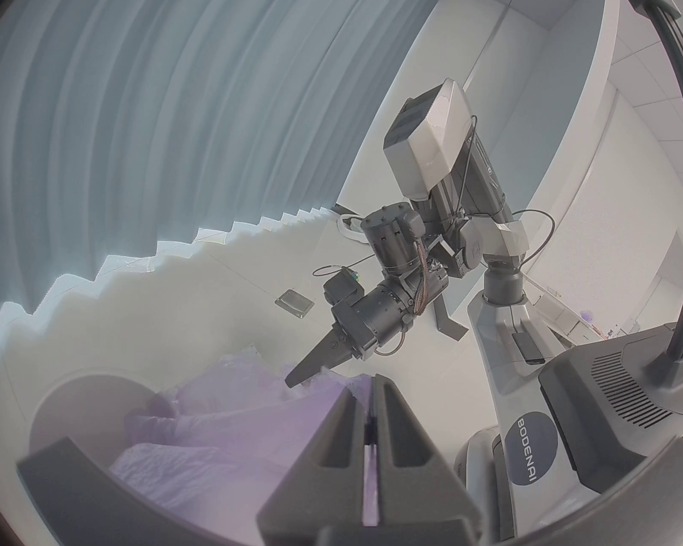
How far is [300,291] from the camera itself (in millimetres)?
879

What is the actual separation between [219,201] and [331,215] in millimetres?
1238

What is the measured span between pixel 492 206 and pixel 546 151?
0.94m

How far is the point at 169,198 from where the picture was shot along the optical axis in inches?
24.59

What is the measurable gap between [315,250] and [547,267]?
201.3 centimetres

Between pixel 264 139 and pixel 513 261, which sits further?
pixel 264 139

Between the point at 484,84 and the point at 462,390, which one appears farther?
the point at 484,84

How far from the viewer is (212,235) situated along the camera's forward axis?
36.41 inches

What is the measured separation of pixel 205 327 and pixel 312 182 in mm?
1198

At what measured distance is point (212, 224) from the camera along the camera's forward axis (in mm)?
887

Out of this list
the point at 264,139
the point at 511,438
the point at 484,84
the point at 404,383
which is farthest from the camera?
the point at 484,84

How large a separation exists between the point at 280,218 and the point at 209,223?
1.593ft

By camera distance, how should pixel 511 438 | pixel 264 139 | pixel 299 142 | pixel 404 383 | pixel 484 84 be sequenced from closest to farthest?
pixel 511 438, pixel 404 383, pixel 264 139, pixel 299 142, pixel 484 84

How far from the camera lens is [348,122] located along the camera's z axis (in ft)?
4.48

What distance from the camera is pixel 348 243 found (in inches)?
61.69

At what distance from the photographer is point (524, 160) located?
873 millimetres

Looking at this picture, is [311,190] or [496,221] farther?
[311,190]

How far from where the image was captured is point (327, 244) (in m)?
1.39

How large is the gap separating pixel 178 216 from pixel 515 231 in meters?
0.97

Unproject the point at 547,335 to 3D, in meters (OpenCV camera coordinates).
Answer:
(0.337, 0.108, 0.265)

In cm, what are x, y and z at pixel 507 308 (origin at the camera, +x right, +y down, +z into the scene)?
(31.4, 7.1, 35.0)

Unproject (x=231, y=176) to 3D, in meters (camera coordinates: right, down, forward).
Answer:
(-0.461, -0.392, 0.824)

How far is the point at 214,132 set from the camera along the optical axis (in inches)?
23.15
